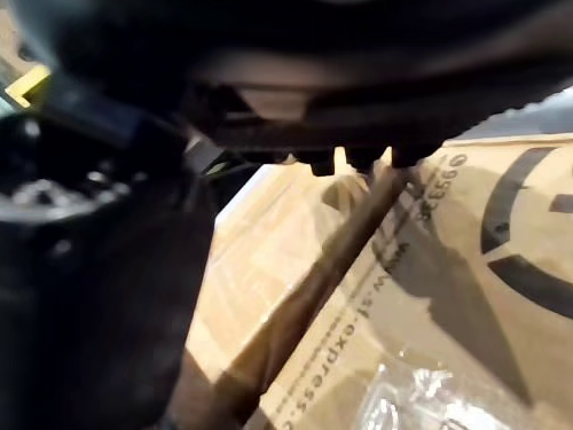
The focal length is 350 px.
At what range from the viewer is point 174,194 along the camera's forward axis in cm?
5.3

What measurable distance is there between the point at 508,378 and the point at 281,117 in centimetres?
9.6

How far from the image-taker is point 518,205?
12.9 centimetres

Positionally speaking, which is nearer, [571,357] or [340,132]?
[340,132]

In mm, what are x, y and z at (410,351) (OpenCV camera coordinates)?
(43, 47, 117)

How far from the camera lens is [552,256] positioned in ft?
0.361

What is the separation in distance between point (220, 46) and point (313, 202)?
0.156m

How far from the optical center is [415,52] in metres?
0.048

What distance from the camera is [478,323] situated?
0.110 meters

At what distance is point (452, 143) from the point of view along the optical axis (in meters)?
0.173

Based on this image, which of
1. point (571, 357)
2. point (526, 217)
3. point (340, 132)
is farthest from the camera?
point (526, 217)

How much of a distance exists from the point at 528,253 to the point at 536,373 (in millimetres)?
41

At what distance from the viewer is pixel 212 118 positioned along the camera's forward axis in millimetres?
63

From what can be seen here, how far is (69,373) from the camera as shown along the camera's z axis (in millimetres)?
45

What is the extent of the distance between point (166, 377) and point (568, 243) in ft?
0.411

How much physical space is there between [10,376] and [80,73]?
1.63 inches

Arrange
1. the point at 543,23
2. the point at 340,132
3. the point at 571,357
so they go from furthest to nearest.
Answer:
the point at 571,357 → the point at 340,132 → the point at 543,23

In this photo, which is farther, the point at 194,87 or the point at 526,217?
the point at 526,217

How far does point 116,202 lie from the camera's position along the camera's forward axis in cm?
4.5

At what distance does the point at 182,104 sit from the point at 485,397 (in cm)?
10.8

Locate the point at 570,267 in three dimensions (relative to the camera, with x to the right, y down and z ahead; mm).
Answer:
(90, 17, 105)

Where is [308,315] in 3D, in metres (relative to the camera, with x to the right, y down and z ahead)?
(0.010, 0.046, 0.156)

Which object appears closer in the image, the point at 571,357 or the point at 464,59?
the point at 464,59
